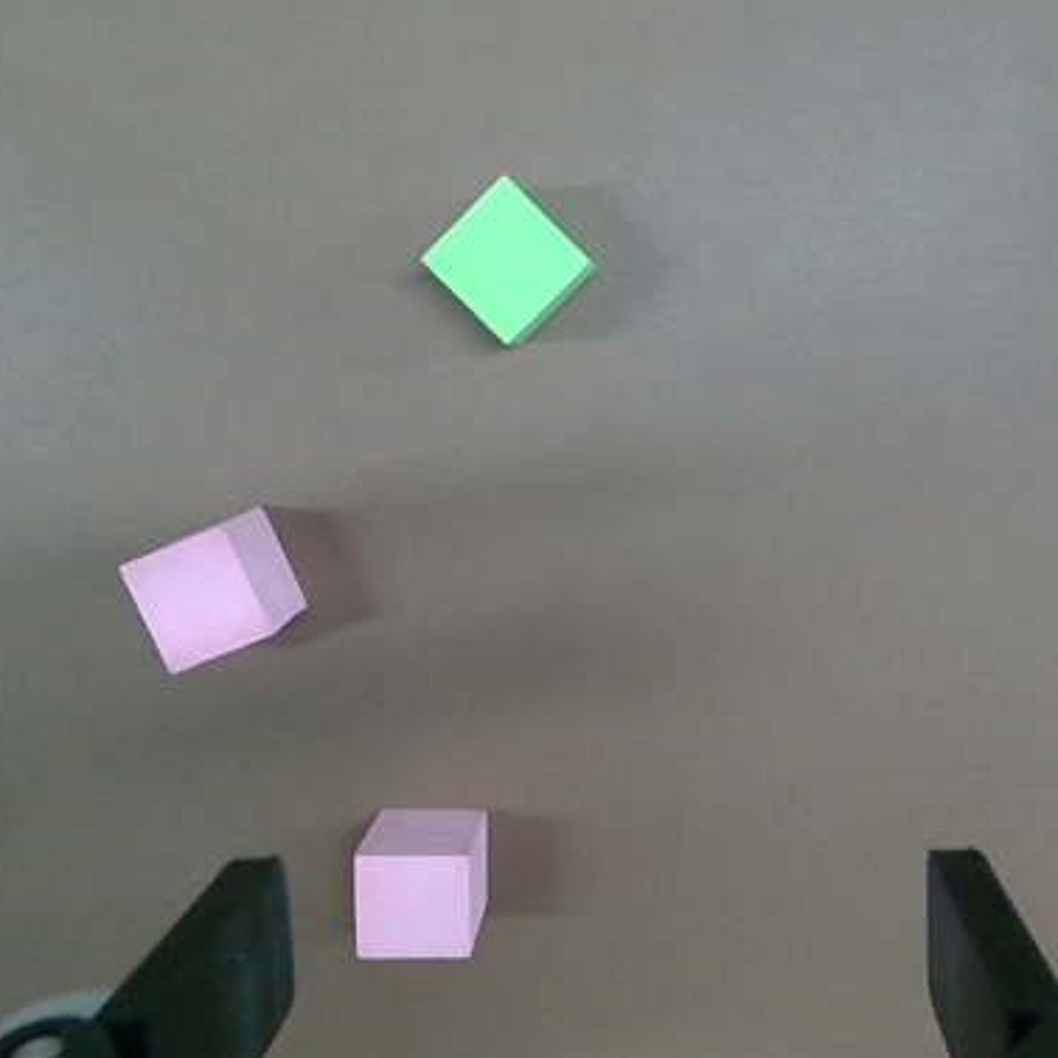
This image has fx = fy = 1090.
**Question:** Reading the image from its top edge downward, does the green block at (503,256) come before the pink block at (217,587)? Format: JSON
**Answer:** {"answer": "yes"}

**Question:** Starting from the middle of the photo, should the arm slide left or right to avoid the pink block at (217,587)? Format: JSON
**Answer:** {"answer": "right"}

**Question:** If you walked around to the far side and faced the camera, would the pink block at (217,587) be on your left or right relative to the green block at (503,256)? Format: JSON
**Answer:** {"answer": "right"}

